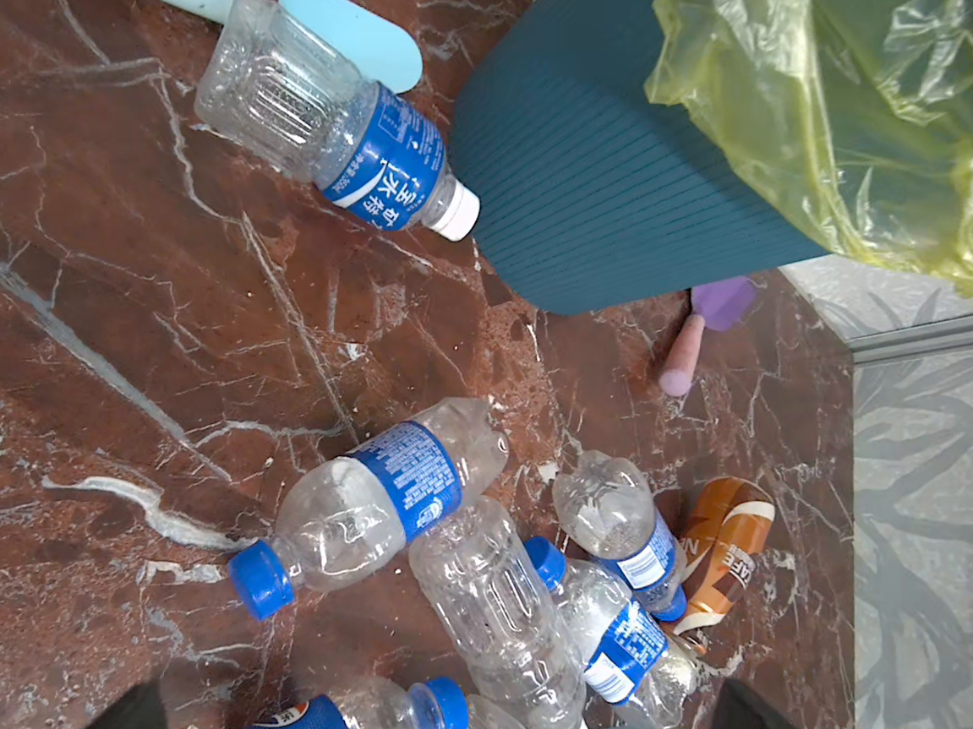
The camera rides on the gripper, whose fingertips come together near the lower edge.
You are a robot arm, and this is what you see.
**how much do i slide the jaws over and up or down so they're lined up on the blue label located at (x=382, y=188)
Measure in mm.**
left 26 and up 42

**Tell me if the white cap located at (x=461, y=213) is further right than the fingers. (Y/N)**
Y.

**Q: lateral offset of the blue-labelled bottle located at (x=286, y=96) from the end effector's fingertips. Measure in mm.**
left 69

**Going by the picture from the wrist, should the gripper shift up or shift down to point at the blue-labelled bottle located at (x=286, y=96)?**
up

**To point my fingers straight at the white cap located at (x=461, y=213), up or down in my image?**
up

**What is the depth gap between the gripper fingertips and the white cap located at (x=461, y=213), along the approach direction only in mm?**
291

